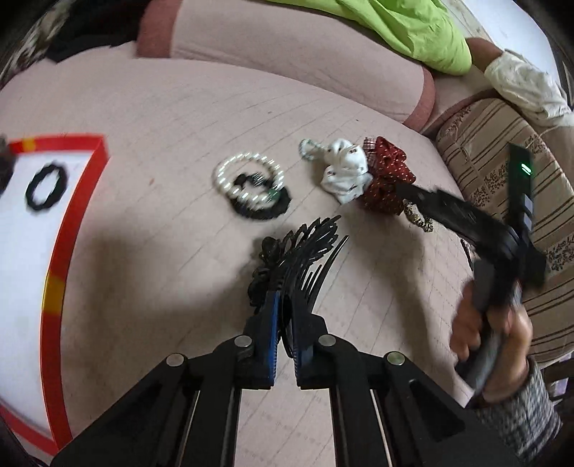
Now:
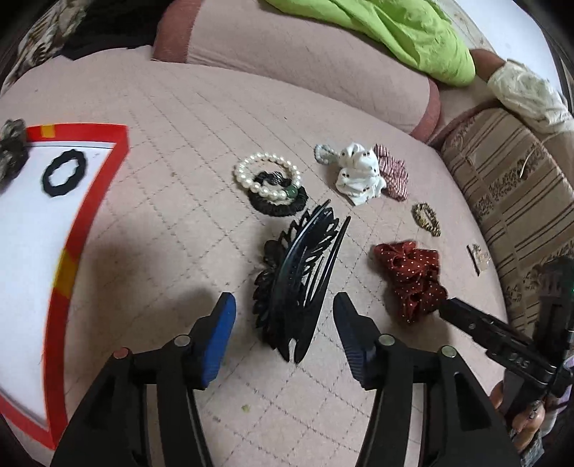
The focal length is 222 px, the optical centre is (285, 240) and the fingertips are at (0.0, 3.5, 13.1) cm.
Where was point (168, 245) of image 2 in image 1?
[150, 255]
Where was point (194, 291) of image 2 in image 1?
[179, 299]
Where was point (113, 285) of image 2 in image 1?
[102, 295]
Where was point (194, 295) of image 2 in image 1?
[180, 303]
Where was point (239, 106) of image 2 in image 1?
[221, 103]
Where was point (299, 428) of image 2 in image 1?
[283, 432]
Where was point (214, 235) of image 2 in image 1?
[195, 243]
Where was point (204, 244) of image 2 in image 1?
[186, 253]
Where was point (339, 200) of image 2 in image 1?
[325, 199]
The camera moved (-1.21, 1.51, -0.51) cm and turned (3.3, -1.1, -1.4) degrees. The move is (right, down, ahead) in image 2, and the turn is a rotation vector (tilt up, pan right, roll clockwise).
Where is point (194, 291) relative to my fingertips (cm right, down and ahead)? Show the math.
In image 1: (179, 299)
Lens distortion: too large to triangulate
Depth by eye ≈ 14.1 cm
Right of the camera ≈ -6.3 cm
Down from the camera ≈ 3.5 cm
From the fingertips = (right, down, depth) − fingertips = (-6.3, 3.5, 14.1) − (0.0, 3.5, 13.1) = (-6.3, 0.0, 1.0) cm
Between the fingers? no
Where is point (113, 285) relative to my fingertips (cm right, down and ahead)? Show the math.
In image 1: (102, 295)
Lens distortion: too large to triangulate
Depth by eye ≈ 11.7 cm
Right of the camera ≈ -11.9 cm
Down from the camera ≈ 3.1 cm
From the fingertips = (right, down, depth) − fingertips = (-11.9, 3.1, 11.7) − (0.0, 3.5, 13.1) = (-11.9, -0.4, -1.4) cm
Between the fingers? no
